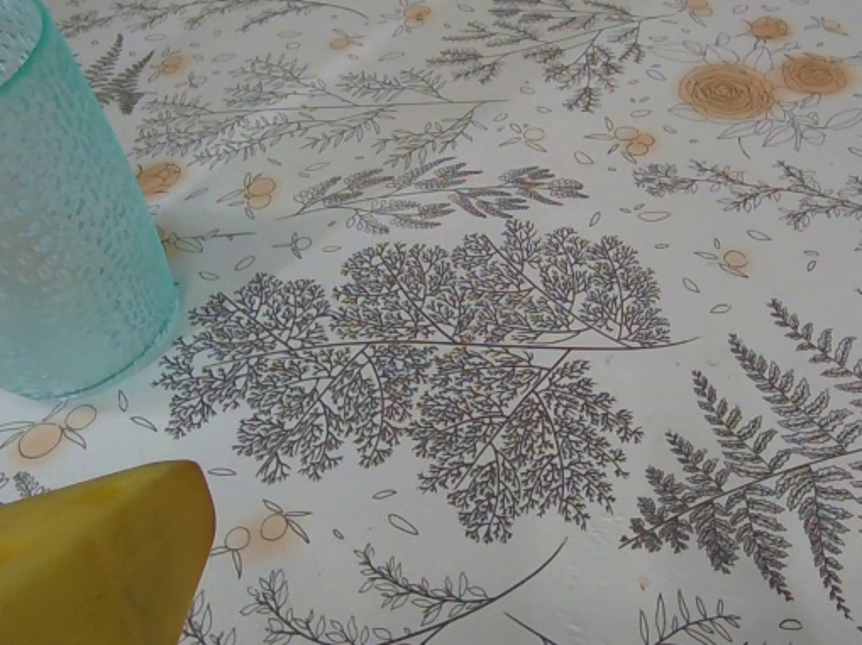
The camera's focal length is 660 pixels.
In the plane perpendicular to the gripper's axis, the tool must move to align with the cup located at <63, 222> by 0.11 m to the left and 0.01 m up.
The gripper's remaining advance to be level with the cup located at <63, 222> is 0.07 m.
